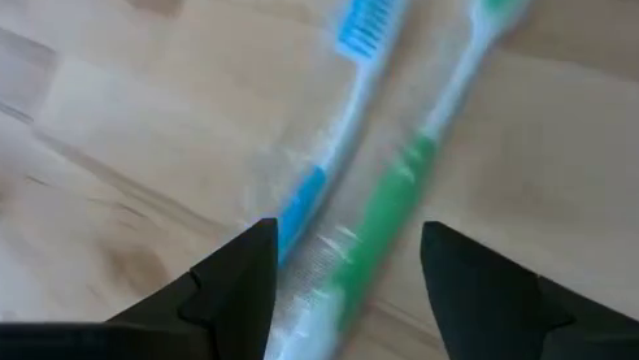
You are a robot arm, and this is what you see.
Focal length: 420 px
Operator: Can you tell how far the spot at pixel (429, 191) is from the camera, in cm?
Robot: Approximately 13.0cm.
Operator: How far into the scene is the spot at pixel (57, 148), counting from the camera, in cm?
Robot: The depth is 20.5cm.
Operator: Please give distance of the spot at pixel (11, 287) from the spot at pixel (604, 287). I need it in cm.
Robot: About 24.3cm apart.
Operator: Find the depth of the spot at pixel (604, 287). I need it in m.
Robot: Approximately 0.108m.
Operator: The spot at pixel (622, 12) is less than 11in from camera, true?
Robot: Yes
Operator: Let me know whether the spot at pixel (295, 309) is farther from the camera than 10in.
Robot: No
